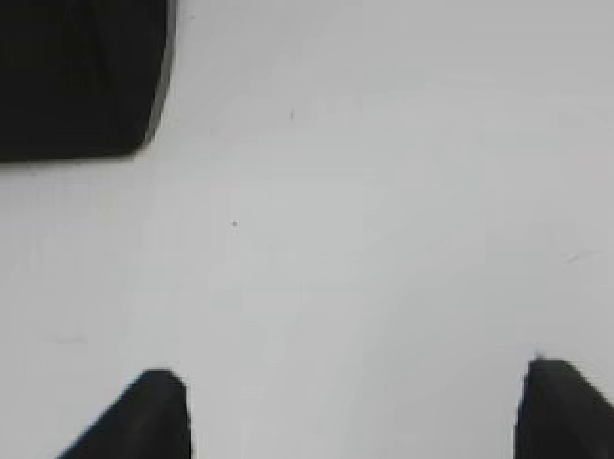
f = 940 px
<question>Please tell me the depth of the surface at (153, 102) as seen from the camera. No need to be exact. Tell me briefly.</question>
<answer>The camera is separated from the surface at (153, 102) by 43 centimeters.</answer>
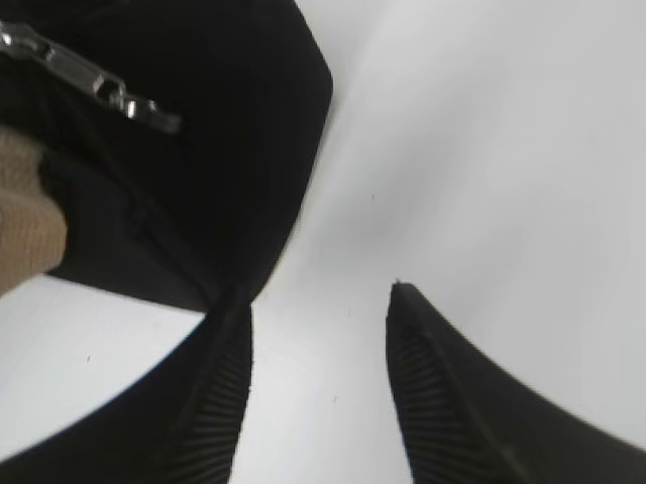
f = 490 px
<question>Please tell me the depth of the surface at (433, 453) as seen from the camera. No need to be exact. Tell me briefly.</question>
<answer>The camera is separated from the surface at (433, 453) by 8 centimeters.</answer>
